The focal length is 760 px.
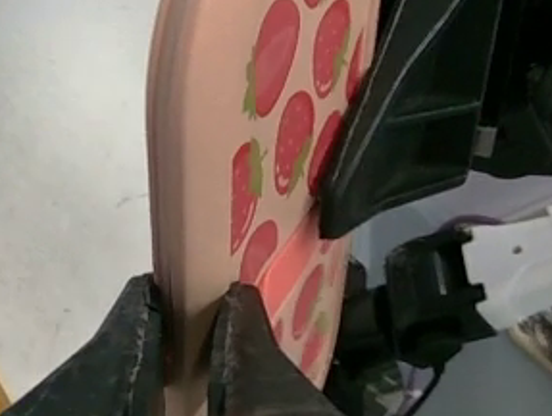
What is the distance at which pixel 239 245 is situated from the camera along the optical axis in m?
0.138

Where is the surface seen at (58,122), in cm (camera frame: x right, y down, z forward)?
(-15.1, -5.9, 51.4)

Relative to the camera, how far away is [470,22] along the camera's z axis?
0.221 m

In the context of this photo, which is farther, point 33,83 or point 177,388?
point 33,83

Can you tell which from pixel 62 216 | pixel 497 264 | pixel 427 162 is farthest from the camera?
pixel 497 264

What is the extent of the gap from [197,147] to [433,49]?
12.4 cm

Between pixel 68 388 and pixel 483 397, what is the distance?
2.570 ft

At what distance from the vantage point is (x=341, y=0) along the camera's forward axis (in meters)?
0.158

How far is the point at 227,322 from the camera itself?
0.380 ft

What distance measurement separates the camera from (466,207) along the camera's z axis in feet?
3.028

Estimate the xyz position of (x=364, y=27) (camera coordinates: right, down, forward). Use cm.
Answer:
(2.1, -4.3, 18.1)

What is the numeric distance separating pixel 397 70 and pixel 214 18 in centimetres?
9.5

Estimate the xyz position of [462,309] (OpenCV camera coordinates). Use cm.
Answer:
(13.1, 7.1, 54.0)

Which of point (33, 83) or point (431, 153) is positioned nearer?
point (431, 153)

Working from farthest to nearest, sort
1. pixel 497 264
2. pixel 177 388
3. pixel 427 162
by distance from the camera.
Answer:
pixel 497 264
pixel 427 162
pixel 177 388

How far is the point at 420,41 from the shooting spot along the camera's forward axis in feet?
0.648

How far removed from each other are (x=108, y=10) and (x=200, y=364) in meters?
0.530

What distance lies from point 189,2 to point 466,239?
482 mm

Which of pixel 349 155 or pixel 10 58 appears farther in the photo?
pixel 10 58

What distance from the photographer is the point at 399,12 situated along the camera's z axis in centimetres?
20.1

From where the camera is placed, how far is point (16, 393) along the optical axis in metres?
0.407

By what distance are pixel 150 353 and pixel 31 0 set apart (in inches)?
19.67

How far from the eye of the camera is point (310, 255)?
0.194 metres
